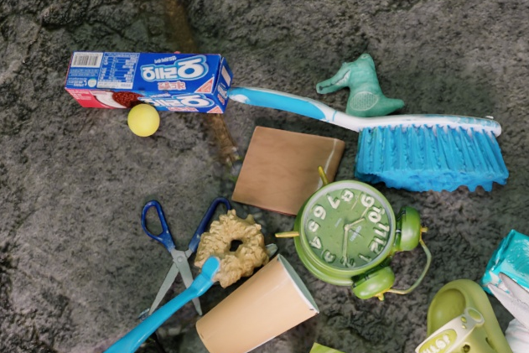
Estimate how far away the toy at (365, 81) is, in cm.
90.7
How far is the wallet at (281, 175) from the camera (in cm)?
91.2
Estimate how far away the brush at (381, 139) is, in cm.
86.2
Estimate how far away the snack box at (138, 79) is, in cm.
97.4
